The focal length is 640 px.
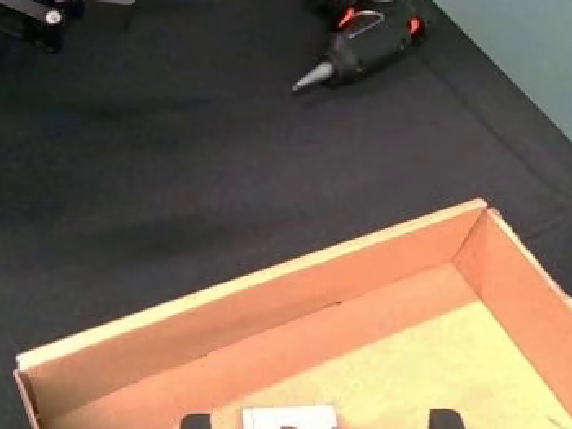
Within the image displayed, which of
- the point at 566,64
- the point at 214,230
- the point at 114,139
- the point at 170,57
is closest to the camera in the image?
the point at 214,230

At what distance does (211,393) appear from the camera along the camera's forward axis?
241mm

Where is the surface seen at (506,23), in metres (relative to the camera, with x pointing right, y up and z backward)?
(0.261, 0.227, -0.765)

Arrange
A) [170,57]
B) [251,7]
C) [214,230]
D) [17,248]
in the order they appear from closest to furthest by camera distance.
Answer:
[17,248]
[214,230]
[170,57]
[251,7]

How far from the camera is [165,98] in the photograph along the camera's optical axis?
0.342 metres

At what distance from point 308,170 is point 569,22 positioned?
0.493 metres

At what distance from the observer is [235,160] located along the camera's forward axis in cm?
32.5

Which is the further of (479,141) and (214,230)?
(479,141)

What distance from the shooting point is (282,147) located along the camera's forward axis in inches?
13.31

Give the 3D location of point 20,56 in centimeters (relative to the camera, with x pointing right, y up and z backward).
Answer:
(-14.2, 8.5, -33.9)

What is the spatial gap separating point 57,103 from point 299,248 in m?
0.144

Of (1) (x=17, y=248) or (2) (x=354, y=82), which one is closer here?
(1) (x=17, y=248)

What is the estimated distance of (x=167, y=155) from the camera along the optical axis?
1.039ft

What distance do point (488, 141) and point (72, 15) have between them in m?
0.246

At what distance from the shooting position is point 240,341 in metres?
0.258

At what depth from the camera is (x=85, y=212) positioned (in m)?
0.284

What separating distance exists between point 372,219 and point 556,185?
0.120 metres

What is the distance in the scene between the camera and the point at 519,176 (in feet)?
1.190

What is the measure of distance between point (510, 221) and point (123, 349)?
0.217 m

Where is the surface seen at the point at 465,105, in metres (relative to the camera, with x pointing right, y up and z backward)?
(0.110, 0.067, -0.396)

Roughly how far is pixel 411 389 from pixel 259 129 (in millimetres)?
156

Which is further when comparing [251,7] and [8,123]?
[251,7]

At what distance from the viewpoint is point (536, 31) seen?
728mm
